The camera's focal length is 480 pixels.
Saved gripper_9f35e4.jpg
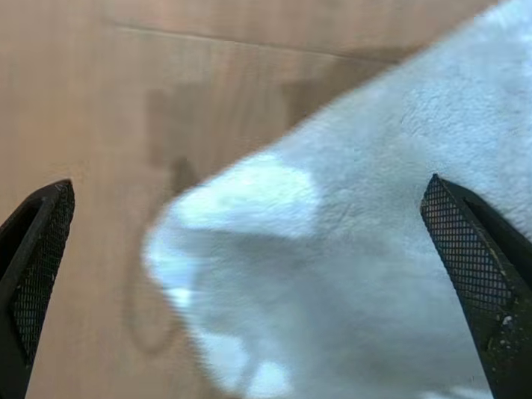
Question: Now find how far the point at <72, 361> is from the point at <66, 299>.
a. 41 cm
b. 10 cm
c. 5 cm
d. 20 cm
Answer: c

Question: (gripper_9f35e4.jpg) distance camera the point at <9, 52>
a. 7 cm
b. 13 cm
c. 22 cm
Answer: c

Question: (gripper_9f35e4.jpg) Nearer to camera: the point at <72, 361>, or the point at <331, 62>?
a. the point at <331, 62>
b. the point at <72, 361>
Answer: a

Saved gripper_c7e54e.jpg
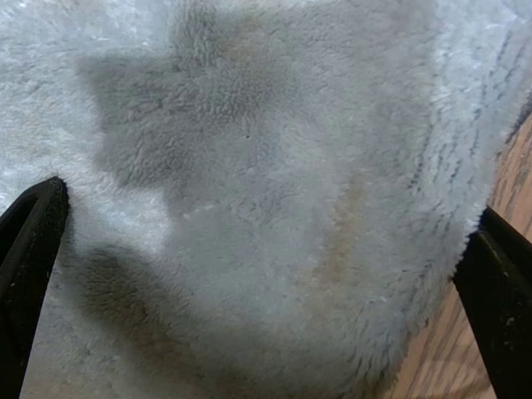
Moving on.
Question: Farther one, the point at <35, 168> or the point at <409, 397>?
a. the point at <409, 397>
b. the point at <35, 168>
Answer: a

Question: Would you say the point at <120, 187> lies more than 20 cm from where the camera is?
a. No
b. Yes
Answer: a

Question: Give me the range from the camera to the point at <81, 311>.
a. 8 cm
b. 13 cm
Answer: b

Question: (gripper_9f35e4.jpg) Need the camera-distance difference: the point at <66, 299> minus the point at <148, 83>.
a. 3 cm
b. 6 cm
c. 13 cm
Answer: b

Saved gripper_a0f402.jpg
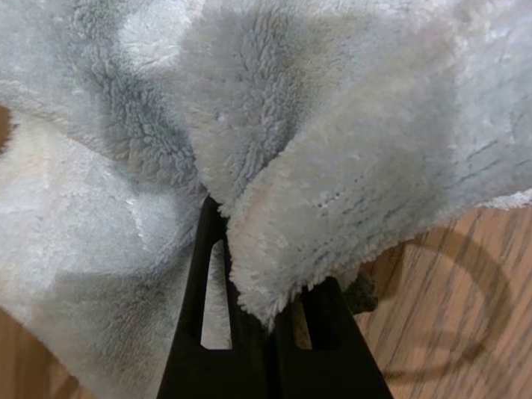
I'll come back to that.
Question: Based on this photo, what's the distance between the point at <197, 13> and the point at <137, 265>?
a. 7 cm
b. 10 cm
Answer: a

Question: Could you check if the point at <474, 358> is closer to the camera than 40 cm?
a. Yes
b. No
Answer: a

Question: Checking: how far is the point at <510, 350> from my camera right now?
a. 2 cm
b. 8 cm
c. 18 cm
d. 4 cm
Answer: c

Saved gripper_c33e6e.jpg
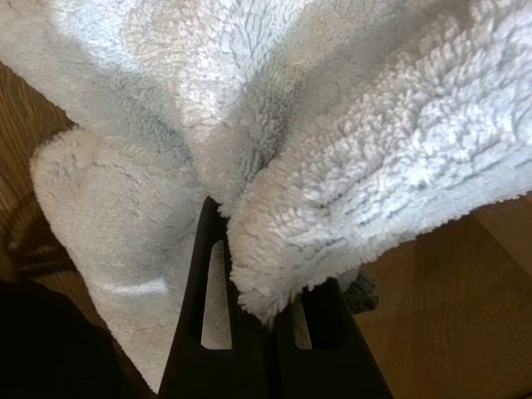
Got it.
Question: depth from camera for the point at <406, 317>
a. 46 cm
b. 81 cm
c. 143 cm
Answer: b

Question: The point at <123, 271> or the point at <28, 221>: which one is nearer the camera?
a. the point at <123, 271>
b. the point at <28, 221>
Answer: a

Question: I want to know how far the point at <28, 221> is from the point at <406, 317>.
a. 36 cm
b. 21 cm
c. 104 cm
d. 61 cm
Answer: d

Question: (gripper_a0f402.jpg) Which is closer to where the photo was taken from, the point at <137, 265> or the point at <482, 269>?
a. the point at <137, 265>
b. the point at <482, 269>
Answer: a

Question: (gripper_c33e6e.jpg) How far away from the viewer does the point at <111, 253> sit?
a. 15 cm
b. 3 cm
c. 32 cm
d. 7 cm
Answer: a

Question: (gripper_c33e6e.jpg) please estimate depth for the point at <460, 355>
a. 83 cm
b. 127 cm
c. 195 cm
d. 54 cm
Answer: a

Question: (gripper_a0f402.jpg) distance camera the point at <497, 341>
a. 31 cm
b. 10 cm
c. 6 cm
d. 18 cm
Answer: d

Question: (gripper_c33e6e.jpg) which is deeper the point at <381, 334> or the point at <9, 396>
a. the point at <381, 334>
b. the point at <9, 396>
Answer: a

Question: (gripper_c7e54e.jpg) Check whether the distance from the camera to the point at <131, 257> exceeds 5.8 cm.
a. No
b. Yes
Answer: b

